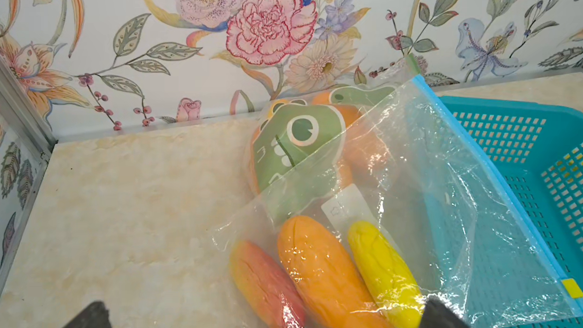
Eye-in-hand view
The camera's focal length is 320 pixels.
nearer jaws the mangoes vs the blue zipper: the mangoes
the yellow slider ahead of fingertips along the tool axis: 0.122m
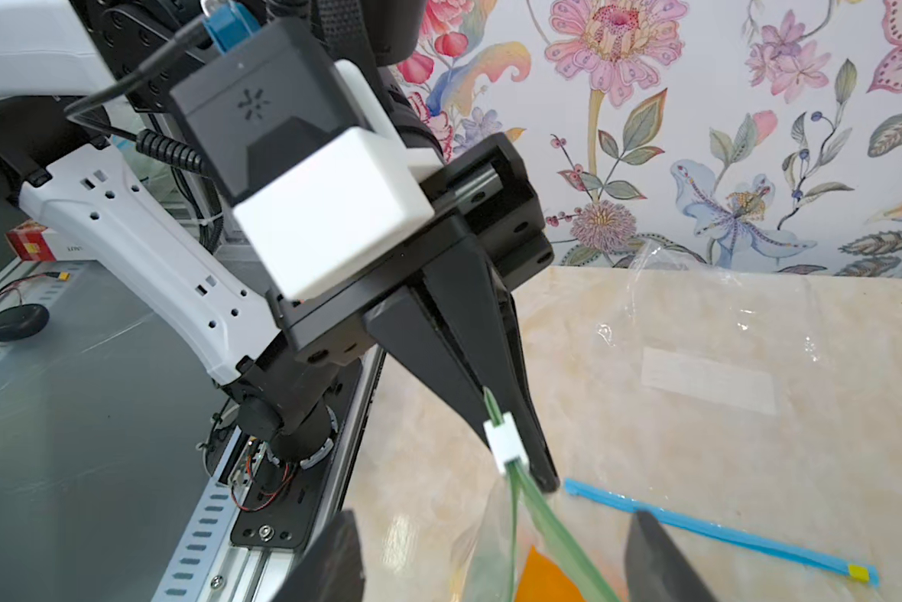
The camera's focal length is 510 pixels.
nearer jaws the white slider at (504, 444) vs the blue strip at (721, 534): the white slider
